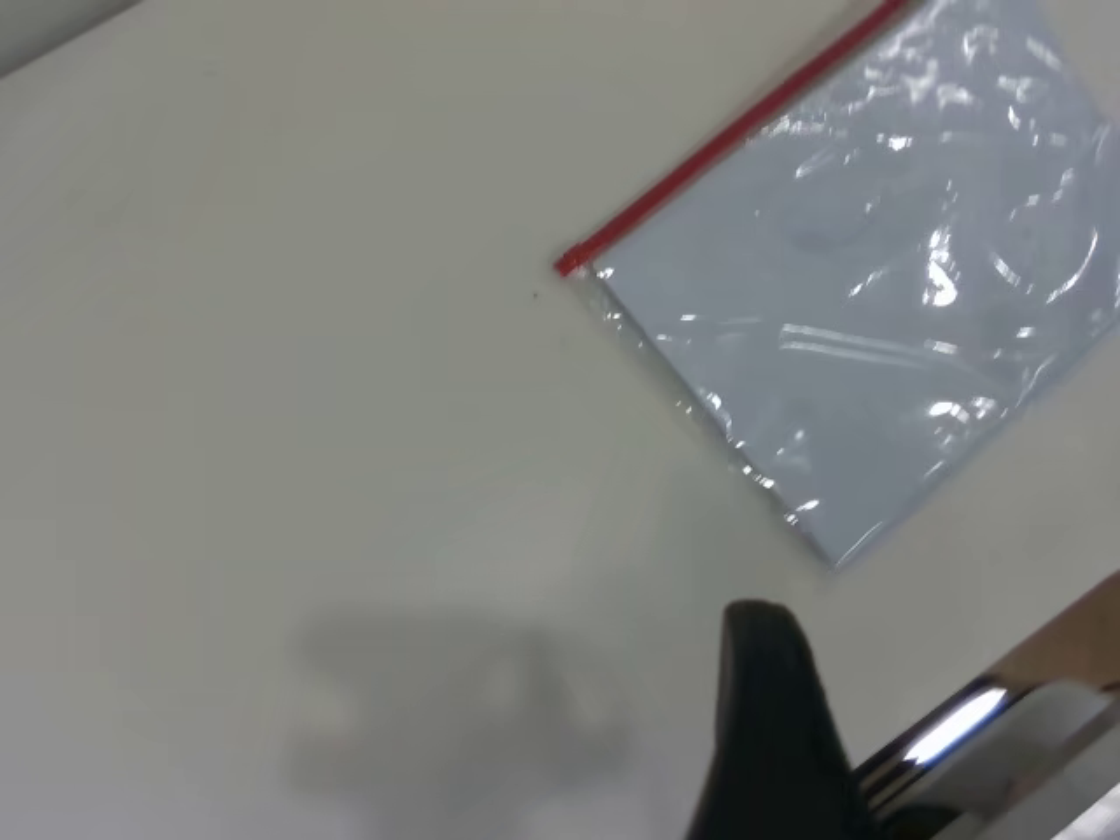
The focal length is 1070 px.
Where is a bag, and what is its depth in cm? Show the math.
Location: (875, 296)
Edge pixels: (766, 102), (1034, 395)
Size in the image = √((1034 − 766)² + (395 − 102)²) = 397 px
True size ≈ 22.8 cm
Depth = focal length × true size / size in the image = 1070 × 22.8 / 397 = 61.5 cm
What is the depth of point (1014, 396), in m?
0.617
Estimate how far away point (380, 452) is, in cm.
58.2
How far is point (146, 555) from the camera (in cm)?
56.0
